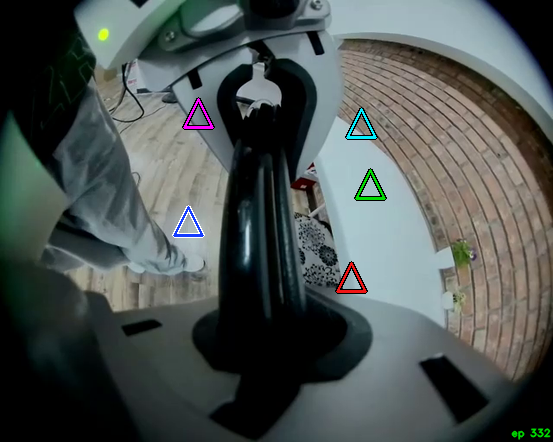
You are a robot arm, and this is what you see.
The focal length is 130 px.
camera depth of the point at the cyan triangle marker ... 0.686 m.
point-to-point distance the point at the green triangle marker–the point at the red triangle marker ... 0.182 m.
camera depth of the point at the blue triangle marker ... 0.710 m.
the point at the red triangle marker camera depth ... 0.100 m.
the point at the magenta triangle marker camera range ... 0.065 m.
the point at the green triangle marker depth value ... 0.203 m.
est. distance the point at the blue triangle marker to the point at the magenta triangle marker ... 0.838 m.
